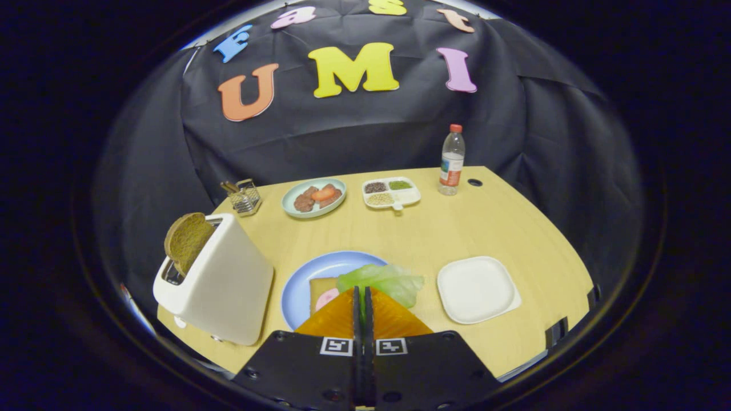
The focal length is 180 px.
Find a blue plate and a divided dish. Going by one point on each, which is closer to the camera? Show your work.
Blue plate: pixel (302, 279), depth ≈ 29.5 cm
Divided dish: pixel (392, 193), depth ≈ 53.8 cm
Compare the depths: 29.5 < 53.8
Closer: blue plate
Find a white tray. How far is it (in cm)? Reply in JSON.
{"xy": [476, 289], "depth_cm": 25.1}
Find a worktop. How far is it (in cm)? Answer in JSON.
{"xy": [456, 228], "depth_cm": 40.9}
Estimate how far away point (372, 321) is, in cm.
8.7
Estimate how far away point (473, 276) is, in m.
0.28
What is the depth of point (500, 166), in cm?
80.9
